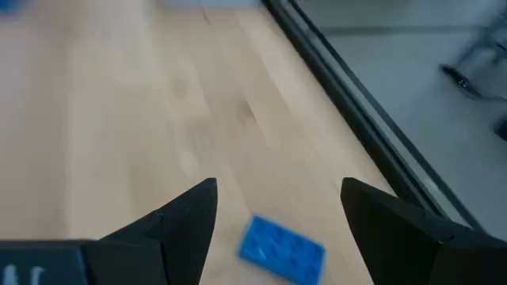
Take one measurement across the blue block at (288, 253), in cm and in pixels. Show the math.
Actual size ≈ 6.5 cm
Endpoints: (244, 233), (322, 270)
Size in pixels = sqrt((322 - 244)^2 + (270 - 233)^2) = 86 px
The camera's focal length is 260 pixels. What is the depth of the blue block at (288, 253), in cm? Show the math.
Distance = focal length * actual size / size in pixels = 260 * 6.5 / 86 = 19.7 cm
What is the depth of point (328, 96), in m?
0.340
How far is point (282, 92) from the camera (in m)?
0.331
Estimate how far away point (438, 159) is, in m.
1.497
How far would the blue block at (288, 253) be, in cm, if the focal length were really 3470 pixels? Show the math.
Distance = focal length * actual size / size in pixels = 3470 * 6.5 / 86 = 262.3 cm
